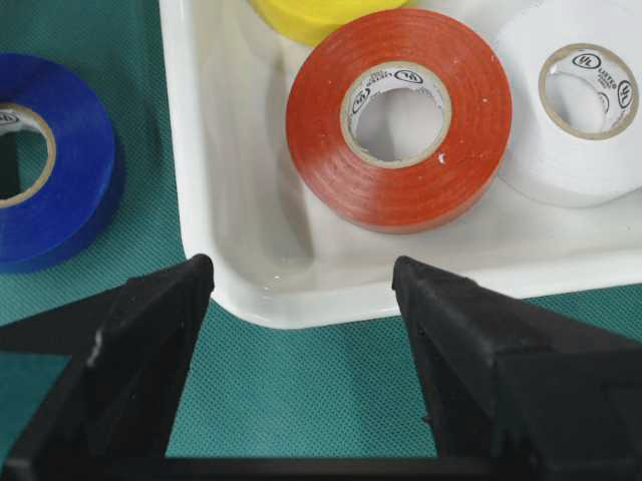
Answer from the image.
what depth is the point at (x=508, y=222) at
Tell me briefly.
The depth of the point at (x=508, y=222) is 9.4 inches.

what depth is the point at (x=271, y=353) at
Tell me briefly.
The depth of the point at (x=271, y=353) is 8.8 inches.

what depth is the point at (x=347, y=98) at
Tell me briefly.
The depth of the point at (x=347, y=98) is 8.6 inches.

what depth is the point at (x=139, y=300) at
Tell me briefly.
The depth of the point at (x=139, y=300) is 4.5 inches.

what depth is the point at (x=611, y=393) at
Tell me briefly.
The depth of the point at (x=611, y=393) is 3.2 inches.

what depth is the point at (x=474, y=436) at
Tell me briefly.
The depth of the point at (x=474, y=436) is 4.5 inches.

